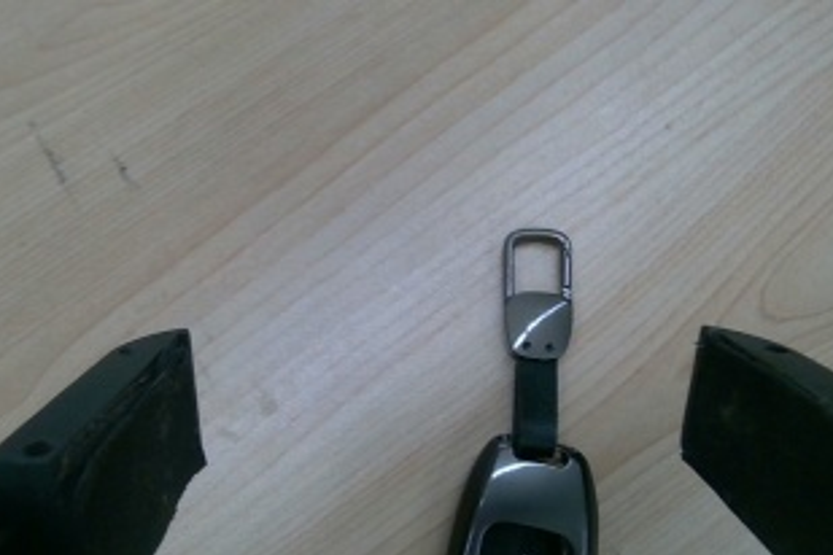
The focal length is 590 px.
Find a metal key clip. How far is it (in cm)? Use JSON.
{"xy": [537, 311], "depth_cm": 18.1}
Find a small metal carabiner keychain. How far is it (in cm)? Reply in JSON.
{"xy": [521, 545], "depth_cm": 16.1}
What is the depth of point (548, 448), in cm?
16.8
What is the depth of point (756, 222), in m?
0.19
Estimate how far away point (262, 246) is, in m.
0.20
